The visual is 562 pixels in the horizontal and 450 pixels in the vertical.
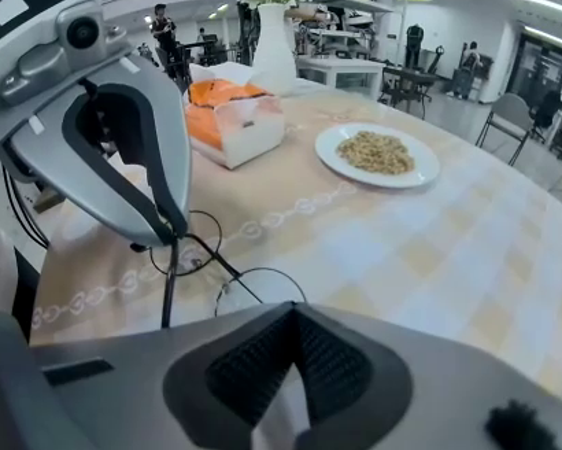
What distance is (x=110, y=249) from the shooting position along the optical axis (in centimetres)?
16.0

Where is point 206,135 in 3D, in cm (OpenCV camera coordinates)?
(-8.7, -10.1, 21.6)

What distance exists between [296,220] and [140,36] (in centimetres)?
592.2

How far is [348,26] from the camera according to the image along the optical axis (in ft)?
5.78

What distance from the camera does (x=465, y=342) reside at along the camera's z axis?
0.304 feet

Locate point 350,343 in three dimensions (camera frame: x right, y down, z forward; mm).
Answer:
(23, 42, 65)

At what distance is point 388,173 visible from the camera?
197 mm

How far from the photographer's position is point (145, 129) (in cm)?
9.2

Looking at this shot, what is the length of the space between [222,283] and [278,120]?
19.7 centimetres

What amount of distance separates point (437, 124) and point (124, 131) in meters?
3.49

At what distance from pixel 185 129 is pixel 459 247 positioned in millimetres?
218

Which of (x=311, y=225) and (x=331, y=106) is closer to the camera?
(x=311, y=225)

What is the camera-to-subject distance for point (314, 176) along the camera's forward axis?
8.31 inches

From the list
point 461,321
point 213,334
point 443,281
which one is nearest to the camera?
point 213,334

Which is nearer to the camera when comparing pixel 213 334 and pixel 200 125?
pixel 213 334

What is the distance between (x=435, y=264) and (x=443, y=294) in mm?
25

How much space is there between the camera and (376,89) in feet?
4.90

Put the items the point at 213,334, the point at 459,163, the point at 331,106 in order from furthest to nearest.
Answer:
the point at 331,106 > the point at 459,163 > the point at 213,334

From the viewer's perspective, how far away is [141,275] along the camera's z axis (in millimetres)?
144

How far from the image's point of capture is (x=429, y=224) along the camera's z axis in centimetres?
15.7

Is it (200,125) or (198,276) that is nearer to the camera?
(198,276)

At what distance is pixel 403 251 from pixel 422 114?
3530mm

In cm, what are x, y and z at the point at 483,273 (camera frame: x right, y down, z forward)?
(15.6, 4.3, 11.8)
